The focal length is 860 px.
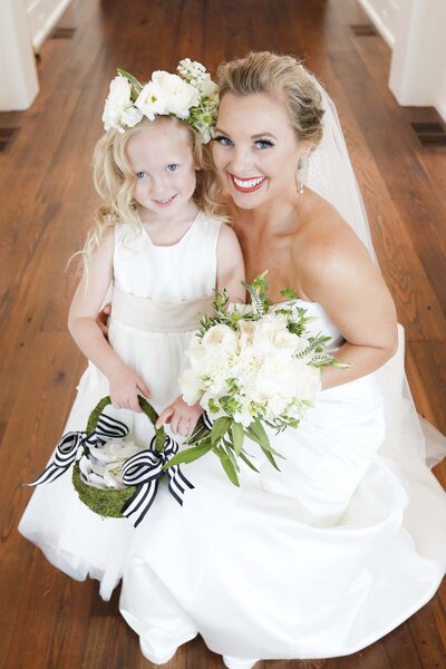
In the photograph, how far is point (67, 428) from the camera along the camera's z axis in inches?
93.8

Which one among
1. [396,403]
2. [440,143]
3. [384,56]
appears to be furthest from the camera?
[384,56]

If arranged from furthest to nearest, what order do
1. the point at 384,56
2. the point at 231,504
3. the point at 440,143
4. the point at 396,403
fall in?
the point at 384,56
the point at 440,143
the point at 396,403
the point at 231,504

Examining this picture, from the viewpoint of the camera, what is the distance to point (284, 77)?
1896mm

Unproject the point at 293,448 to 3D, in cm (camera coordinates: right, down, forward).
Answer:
(17, 28, 209)

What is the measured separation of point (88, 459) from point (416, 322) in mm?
1846

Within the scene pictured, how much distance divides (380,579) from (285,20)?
5643 millimetres

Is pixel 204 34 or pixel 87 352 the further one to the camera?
pixel 204 34

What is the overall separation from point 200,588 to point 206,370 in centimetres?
58

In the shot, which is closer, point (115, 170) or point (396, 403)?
point (115, 170)

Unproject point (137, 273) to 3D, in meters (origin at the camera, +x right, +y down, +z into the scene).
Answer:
(-0.21, -0.15, 2.12)

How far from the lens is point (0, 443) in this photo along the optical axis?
2898 mm

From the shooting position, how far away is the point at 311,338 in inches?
71.0

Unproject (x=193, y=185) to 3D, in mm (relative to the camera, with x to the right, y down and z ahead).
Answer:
(-70, -353, 2039)

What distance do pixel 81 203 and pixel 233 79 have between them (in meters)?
2.58

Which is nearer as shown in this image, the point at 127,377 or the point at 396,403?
the point at 127,377

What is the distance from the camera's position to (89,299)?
7.02 feet

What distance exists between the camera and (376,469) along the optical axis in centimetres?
223

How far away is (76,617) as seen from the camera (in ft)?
7.57

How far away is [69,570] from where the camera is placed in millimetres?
2361

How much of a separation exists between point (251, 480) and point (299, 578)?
0.25 m

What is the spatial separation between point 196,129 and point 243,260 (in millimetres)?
366

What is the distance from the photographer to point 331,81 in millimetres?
5734
